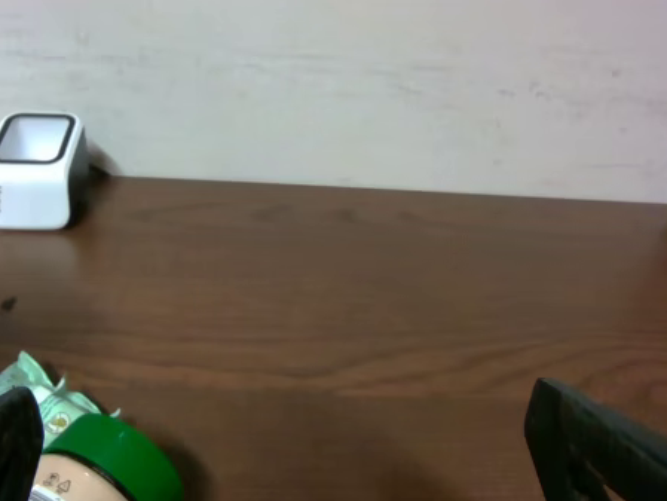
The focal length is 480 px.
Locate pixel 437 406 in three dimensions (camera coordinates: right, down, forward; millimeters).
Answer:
(68, 103, 330)

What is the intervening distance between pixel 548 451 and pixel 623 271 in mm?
496

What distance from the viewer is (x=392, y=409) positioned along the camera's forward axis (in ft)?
1.05

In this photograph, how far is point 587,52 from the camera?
1.914 feet

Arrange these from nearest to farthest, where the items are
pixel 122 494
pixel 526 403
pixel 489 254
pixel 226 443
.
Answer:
pixel 122 494 < pixel 226 443 < pixel 526 403 < pixel 489 254

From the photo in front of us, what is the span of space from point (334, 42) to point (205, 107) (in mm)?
167

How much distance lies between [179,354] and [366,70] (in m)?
0.39

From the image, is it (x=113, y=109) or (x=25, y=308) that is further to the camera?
(x=113, y=109)

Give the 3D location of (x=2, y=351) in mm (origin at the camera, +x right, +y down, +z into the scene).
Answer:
(-234, 72, 313)

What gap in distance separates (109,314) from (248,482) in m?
0.18

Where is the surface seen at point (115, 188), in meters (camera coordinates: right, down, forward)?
(-0.266, -0.076, 0.558)

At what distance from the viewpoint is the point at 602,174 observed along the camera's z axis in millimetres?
665

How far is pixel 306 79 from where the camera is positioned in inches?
22.04

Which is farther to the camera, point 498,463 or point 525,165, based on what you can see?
point 525,165

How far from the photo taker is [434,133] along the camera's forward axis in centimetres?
61.1

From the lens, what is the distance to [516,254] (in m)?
0.53

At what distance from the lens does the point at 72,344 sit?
329 millimetres

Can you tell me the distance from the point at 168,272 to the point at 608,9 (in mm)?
547

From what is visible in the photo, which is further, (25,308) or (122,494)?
(25,308)

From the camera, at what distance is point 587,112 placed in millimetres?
620

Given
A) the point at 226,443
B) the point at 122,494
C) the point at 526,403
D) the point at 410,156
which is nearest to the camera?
the point at 122,494

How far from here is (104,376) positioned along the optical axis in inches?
12.12

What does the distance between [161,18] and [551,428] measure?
0.55 metres
